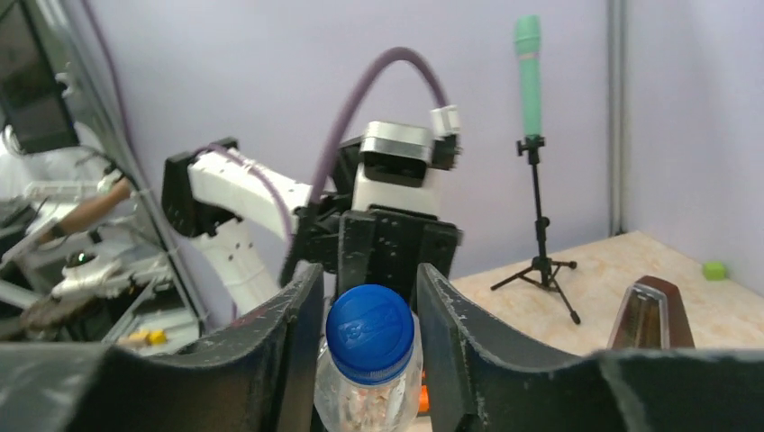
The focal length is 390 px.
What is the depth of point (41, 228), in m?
0.568
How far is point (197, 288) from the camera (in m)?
0.878
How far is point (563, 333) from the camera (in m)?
0.670
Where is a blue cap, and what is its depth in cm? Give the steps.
Pixel: (369, 321)
Edges: (370, 284), (370, 384)
Apparent size = 384 − 284 = 100 px
True size ≈ 3.2 cm
Depth = focal length × true size ÷ apparent size = 390 × 3.2 ÷ 100 = 12.5 cm
